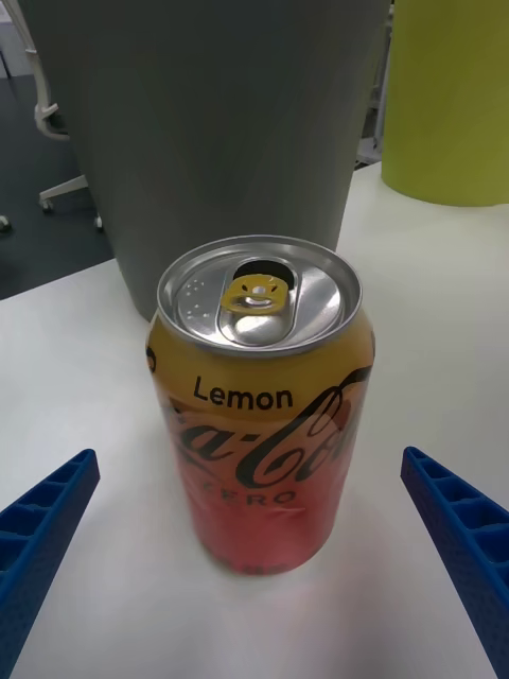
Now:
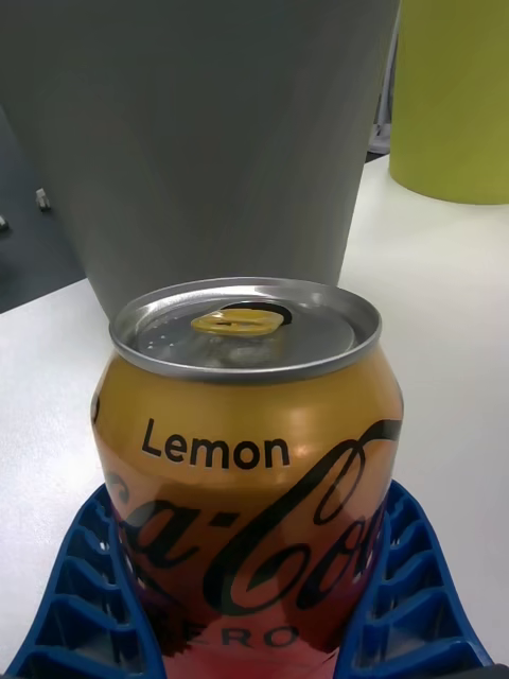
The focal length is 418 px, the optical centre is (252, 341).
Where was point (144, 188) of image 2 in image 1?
[176, 170]
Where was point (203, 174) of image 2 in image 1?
[224, 160]
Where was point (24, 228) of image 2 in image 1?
[27, 229]
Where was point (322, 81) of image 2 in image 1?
[323, 88]
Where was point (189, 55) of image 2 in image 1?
[220, 64]
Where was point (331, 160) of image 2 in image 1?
[328, 154]
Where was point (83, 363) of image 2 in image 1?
[106, 330]
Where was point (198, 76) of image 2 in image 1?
[226, 81]
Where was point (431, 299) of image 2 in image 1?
[414, 284]
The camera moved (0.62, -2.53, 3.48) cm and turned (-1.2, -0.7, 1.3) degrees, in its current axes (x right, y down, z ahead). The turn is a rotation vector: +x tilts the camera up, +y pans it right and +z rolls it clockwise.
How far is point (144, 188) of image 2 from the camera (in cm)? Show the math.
In image 1: (176, 170)
Lens distortion: small
With the camera's turn undone = (176, 170) rotated by (1.2, 0.7, -1.3) degrees = (177, 162)
Shift in x = 177 - 144 = 33 px
Pixels from centre = 177 - 252 = -75 px
Depth = (focal length × move right - pixels from centre × move ahead) / shift = (418 × 0.62 - (-75) × 3.48) / 33 = (259.16 - (-261)) / 33 = 520.16 / 33 = 15.8 cm
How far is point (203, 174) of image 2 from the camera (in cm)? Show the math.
In image 1: (224, 160)
Lens distortion: small
With the camera's turn undone = (224, 160) rotated by (1.2, 0.7, -1.3) degrees = (225, 150)
Shift in y = 150 - 174 = -24 px
Pixels from centre = 150 - 341 = -191 px
Depth = (focal length × move down - pixels from centre × move ahead) / shift = (418 × (-2.53) - (-191) × 3.48) / (-24) = (-1057.54 - (-664.68)) / (-24) = -392.86 / (-24) = 16.4 cm
